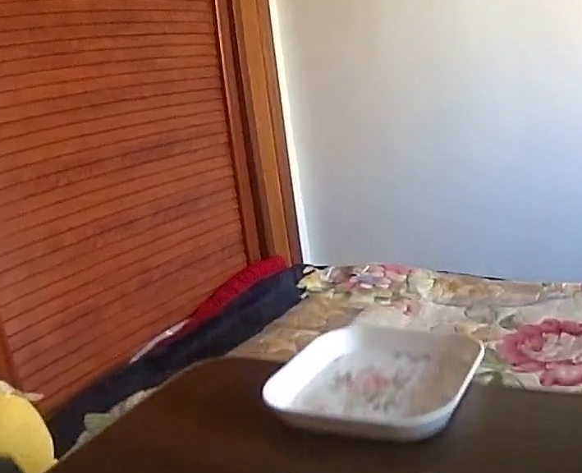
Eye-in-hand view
The distance between the lens and the spot at (346, 15) is 7 ft.
The spot at (89, 28) has a depth from the camera of 3 ft.
The scene depth at the spot at (88, 164) is 3 ft.
Seen from the camera, of the spot at (186, 59) and the spot at (301, 281) the further one is the spot at (301, 281).
In this image, the depth of the spot at (301, 18) is roughly 8 ft.
In camera coordinates, the spot at (217, 32) has a depth of 4 ft.
Taking depth into account, the spot at (346, 15) and the spot at (217, 32) are 3 ft apart.
